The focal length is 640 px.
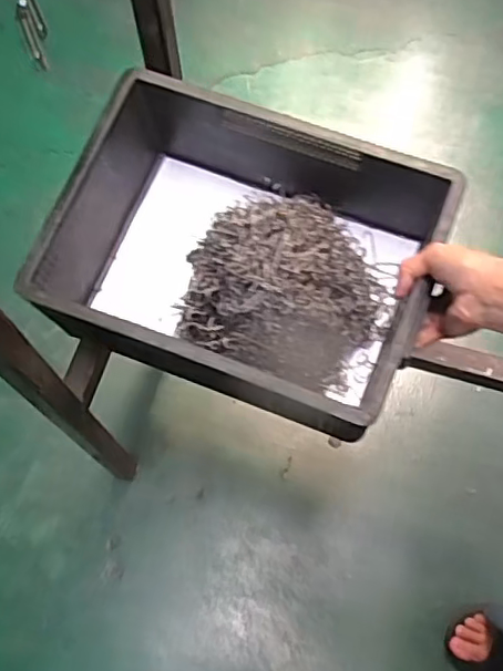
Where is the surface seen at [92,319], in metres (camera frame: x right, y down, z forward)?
(-0.138, -0.012, 0.567)

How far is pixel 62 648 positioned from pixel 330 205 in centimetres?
72.7

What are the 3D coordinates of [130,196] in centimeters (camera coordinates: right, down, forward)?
(-13.1, -14.8, 72.1)

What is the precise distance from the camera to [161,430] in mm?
1004

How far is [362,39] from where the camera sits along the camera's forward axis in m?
1.39

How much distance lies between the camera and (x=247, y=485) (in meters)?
0.99

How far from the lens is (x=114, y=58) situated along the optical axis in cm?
139.2

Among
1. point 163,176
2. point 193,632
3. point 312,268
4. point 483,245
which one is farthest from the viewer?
point 483,245

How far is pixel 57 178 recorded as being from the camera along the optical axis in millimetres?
1224

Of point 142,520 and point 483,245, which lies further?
point 483,245

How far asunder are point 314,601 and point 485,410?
0.42 meters

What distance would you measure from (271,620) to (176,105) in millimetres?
697

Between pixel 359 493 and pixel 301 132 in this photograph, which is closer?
pixel 301 132

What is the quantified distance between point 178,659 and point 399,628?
1.072ft

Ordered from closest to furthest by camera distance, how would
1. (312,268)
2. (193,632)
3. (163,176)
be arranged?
(312,268), (163,176), (193,632)

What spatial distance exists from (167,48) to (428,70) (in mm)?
799

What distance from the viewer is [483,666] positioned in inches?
34.40

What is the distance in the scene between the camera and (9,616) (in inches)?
36.15

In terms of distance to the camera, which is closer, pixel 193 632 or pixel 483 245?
pixel 193 632

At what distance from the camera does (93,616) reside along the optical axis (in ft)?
3.03

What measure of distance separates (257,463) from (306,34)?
36.00 inches

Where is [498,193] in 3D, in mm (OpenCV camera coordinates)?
(450, -255, 1185)

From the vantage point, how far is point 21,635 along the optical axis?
0.91 m
